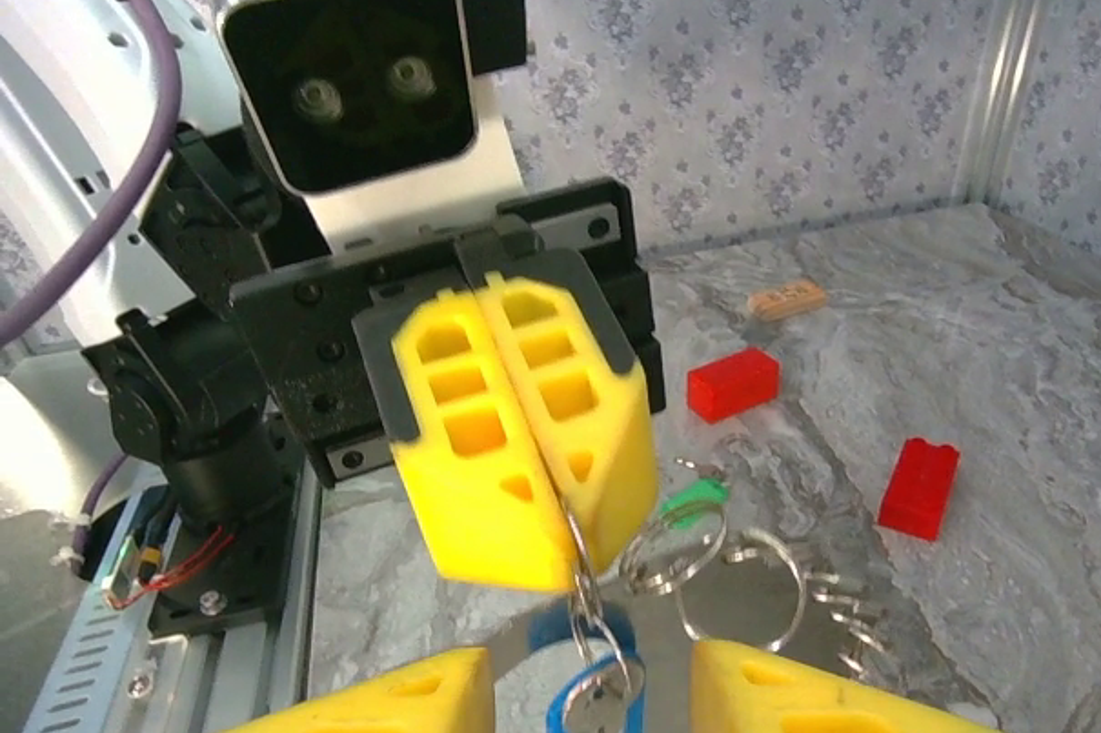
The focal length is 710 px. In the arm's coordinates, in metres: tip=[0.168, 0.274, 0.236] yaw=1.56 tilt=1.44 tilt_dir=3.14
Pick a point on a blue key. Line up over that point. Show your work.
Blue key: pixel (594, 722)
Where the gripper would land: below the picture
Gap right in the picture ≈ -0.001 m
Gap up in the picture ≈ 0.011 m
Picture right, in the arm's axes = (cos(yaw), sin(yaw)) = (cos(1.56), sin(1.56)) = (0.011, 1.000)
Picture up, in the arm's axes = (-sin(yaw), cos(yaw)) = (-1.000, 0.011)
Move = gap right * picture right + gap up * picture up = -0.001 * (0.011, 1.000) + 0.011 * (-1.000, 0.011) = (-0.011, -0.001) m
New position = tip + move = (0.168, 0.274) + (-0.011, -0.001) = (0.157, 0.273) m
Distance to move = sqrt((-0.011)^2 + (-0.001)^2) = 0.011 m
Lined up before moving (within 0.02 m)? 0.011 < 0.02, so yes
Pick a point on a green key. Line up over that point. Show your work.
Green key: pixel (690, 493)
Where the gripper would land: below the picture
Gap right in the picture ≈ 0.052 m
Gap up in the picture ≈ 0.279 m
Picture right, in the arm's axes = (cos(yaw), sin(yaw)) = (cos(1.56), sin(1.56)) = (0.011, 1.000)
Picture up, in the arm's axes = (-sin(yaw), cos(yaw)) = (-1.000, 0.011)
Move = gap right * picture right + gap up * picture up = 0.052 * (0.011, 1.000) + 0.279 * (-1.000, 0.011) = (-0.278, 0.055) m
New position = tip + move = (0.168, 0.274) + (-0.278, 0.055) = (-0.110, 0.329) m
Distance to move = sqrt((-0.278)^2 + 0.055^2) = 0.283 m
Lined up before moving (within 0.02 m)? 0.283 >= 0.02, so no
